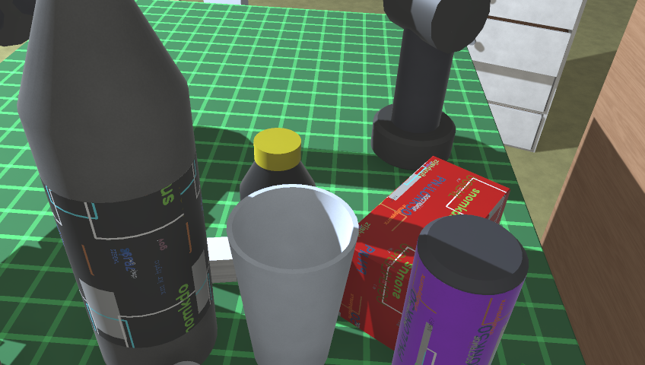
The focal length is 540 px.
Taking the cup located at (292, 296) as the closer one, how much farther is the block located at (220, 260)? 11.2 cm.
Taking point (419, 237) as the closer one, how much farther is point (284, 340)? 4.5 cm.
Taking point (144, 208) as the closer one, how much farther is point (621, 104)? 61.5 cm.
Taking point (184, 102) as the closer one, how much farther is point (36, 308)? 12.9 cm.
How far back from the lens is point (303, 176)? 35.1 cm.
